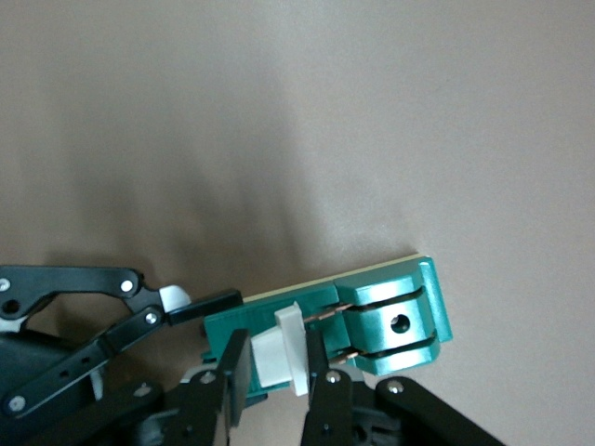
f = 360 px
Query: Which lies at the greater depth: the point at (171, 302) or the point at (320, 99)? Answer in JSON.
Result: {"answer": "point at (320, 99)"}
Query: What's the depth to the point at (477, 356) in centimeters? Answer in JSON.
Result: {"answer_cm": 21}
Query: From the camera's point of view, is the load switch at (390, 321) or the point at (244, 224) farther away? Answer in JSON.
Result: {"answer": "point at (244, 224)"}
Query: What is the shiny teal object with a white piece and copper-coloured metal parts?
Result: An electrical device, probably a switch.
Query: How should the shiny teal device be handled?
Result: Grip its body gently and firmly.
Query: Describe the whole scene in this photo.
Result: Black gripper parts with visible screws reach in from the left and bottom edges of the photo. They are at a shiny teal device that has a white piece on it. The plain greyish-beige surface around them is otherwise empty, apart from some soft shadows.
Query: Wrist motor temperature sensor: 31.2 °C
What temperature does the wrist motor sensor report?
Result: The wrist motor sensor reports 31.2 °C.
